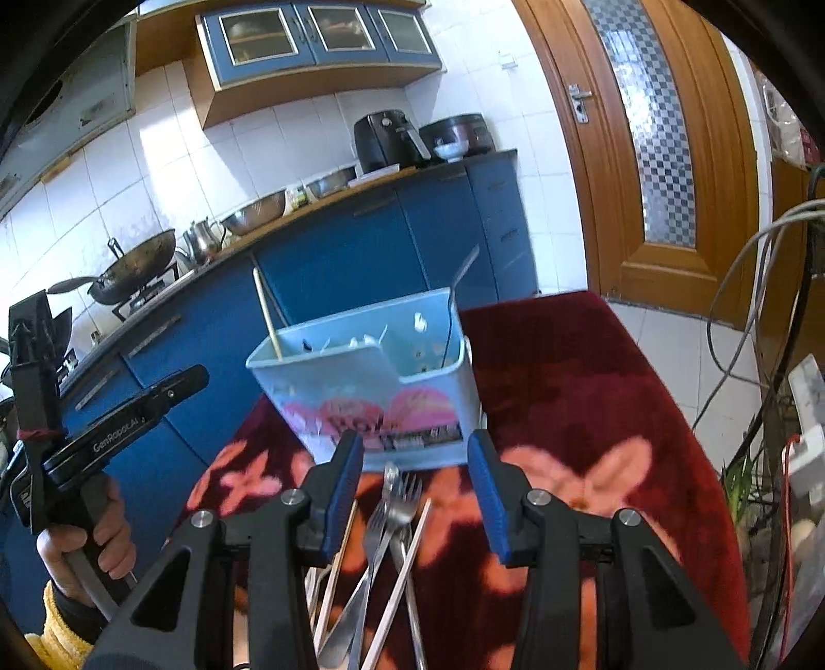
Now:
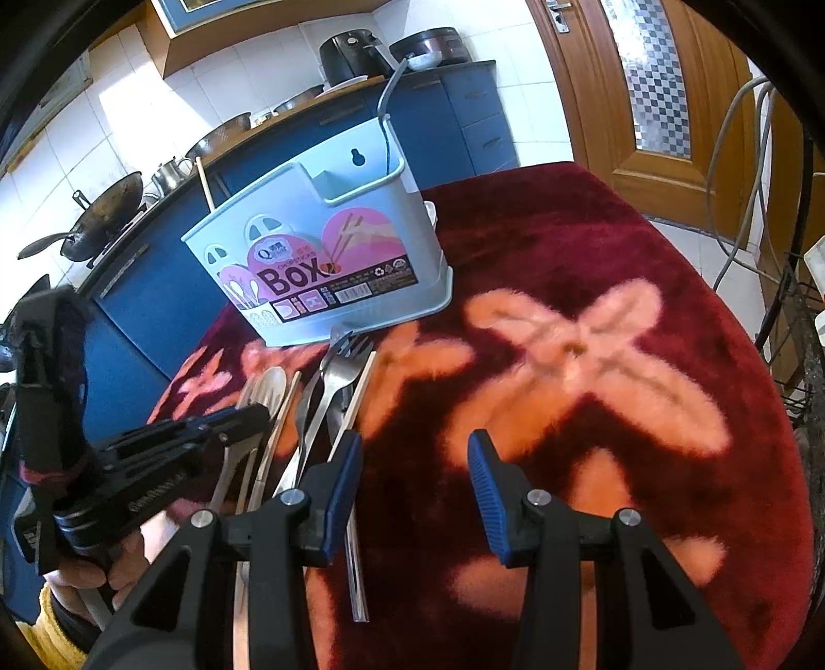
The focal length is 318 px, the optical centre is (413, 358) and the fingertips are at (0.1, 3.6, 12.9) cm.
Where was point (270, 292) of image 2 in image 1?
[334, 431]
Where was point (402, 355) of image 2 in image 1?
[450, 500]
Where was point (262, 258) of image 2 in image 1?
[333, 408]
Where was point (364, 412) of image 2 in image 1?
[422, 548]
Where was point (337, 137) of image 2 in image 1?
[405, 303]
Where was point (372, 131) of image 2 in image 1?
[437, 306]
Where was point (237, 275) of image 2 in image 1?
[303, 411]
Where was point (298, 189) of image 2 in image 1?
[378, 367]
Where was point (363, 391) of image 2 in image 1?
[421, 532]
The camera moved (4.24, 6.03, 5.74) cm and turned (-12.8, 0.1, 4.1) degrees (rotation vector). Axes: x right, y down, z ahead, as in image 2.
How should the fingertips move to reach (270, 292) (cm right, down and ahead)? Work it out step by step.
Match in image 1: (334, 431)
Lens distortion: too large to triangulate
Estimated depth ≈ 23.1 cm
Right of the camera ≈ -11.4 cm
Down from the camera ≈ -5.2 cm
From the fingertips = (right, down, depth) - fingertips = (-11.4, -5.2, 23.1) - (0.1, 3.6, 12.9) = (-11.5, -8.8, 10.2) cm
Between the fingers? no
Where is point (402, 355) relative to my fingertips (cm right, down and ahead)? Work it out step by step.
Match in image 1: (450, 500)
Lens distortion: too large to triangulate
Estimated depth ≈ 20.5 cm
Right of the camera = (x - centre x) · depth / focal length = (402 - 413) · 20.5 / 318 = -0.7 cm
Down from the camera = (y - centre y) · depth / focal length = (355 - 358) · 20.5 / 318 = -0.2 cm
From the fingertips = (right, down, depth) - fingertips = (-0.7, -0.2, 20.5) - (0.1, 3.6, 12.9) = (-0.8, -3.8, 7.6) cm
Between the fingers? no
